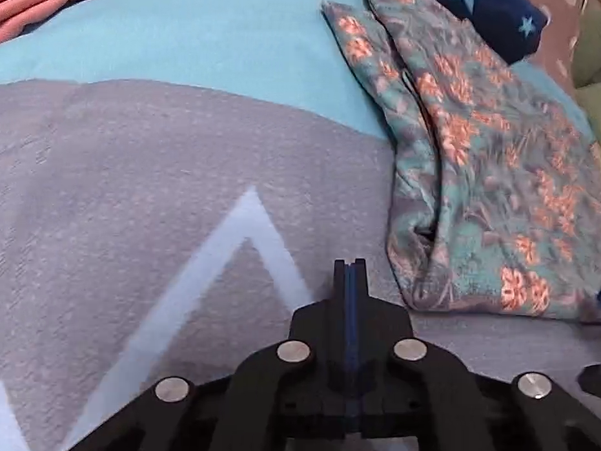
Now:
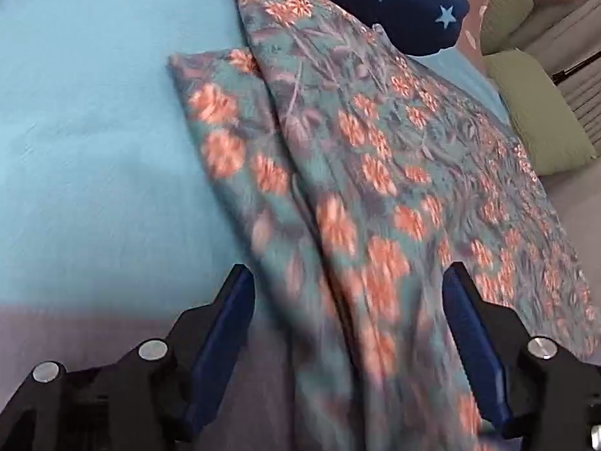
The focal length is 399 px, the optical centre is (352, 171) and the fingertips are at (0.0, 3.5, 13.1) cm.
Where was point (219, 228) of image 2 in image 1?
[354, 85]
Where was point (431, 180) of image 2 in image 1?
[502, 110]
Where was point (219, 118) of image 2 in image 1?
[357, 33]
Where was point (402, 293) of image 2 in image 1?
[473, 141]
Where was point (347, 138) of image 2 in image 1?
[440, 67]
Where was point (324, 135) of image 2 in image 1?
[423, 55]
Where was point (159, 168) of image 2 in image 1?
[317, 53]
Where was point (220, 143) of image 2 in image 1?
[358, 44]
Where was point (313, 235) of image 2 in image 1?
[414, 95]
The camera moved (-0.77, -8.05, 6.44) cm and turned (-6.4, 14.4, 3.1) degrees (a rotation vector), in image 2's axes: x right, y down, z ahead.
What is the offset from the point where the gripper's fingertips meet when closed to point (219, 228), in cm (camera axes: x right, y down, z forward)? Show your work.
Same point in image 1: (354, 85)
Lens distortion: small
Without the rotation = (354, 85) rotated by (6.4, -14.4, -3.1) degrees = (244, 36)
Shift in y = 36 - 228 = -192 px
Pixels from centre = 36 - 171 = -135 px
Depth = (focal length · move down - pixels from centre · move ahead) / shift = (399 · (-8.05) - (-135) · 6.44) / (-192) = (-3211.95 - (-869.4)) / (-192) = -2342.55 / (-192) = 12.2 cm
Right of the camera ≈ -4.3 cm
Down from the camera ≈ 1.8 cm
From the fingertips = (right, down, depth) - fingertips = (-4.3, 1.8, 12.2) - (0.0, 3.5, 13.1) = (-4.3, -1.7, -0.9) cm
Would the fingertips close on that exact spot? maybe
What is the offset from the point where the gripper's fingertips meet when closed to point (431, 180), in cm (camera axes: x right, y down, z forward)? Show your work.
Same point in image 1: (502, 110)
Lens distortion: small
Without the rotation = (502, 110) rotated by (6.4, -14.4, -3.1) degrees = (393, 63)
Shift in y = 63 - 180 = -117 px
Pixels from centre = 63 - 171 = -108 px
Depth = (focal length · move down - pixels from centre · move ahead) / shift = (399 · (-8.05) - (-108) · 6.44) / (-117) = (-3211.95 - (-695.52)) / (-117) = -2516.43 / (-117) = 21.5 cm
Right of the camera = (x - centre x) · depth / focal length = (431 - 352) · 21.5 / 399 = 4.3 cm
Down from the camera = (y - centre y) · depth / focal length = (180 - 171) · 21.5 / 399 = 0.5 cm
From the fingertips = (right, down, depth) - fingertips = (4.3, 0.5, 21.5) - (0.0, 3.5, 13.1) = (4.3, -3.0, 8.4) cm
Would the fingertips close on that exact spot? no
